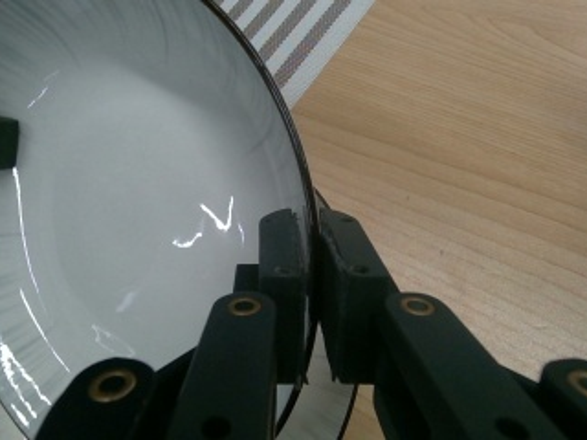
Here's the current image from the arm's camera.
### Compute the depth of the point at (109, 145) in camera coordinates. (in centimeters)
~14.4 cm

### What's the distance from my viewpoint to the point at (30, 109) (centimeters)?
~15.3 cm

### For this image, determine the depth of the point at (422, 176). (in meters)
~0.202 m

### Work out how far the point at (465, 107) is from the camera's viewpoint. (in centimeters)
~21.6 cm

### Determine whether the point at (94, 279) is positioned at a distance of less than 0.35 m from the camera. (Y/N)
Y

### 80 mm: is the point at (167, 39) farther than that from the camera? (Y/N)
Y

